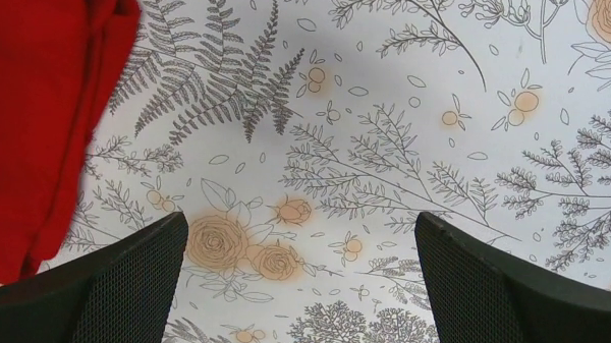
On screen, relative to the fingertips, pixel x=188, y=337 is lower.
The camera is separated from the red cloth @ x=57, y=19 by 20.8 cm.
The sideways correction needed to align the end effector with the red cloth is 12.9 cm left.
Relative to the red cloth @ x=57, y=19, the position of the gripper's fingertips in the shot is lower.
